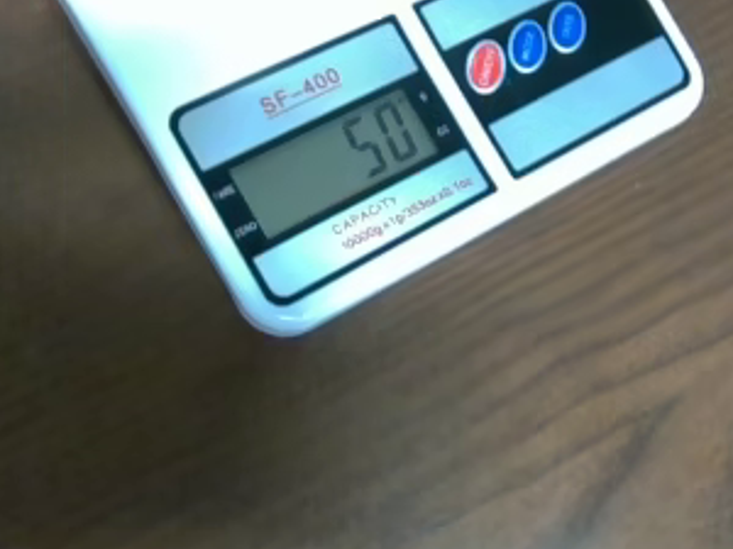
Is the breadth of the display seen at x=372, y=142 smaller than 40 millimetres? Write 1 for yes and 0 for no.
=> 1
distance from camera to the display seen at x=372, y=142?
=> I'd say 204 millimetres.
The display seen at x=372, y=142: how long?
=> I'd say 50 millimetres.
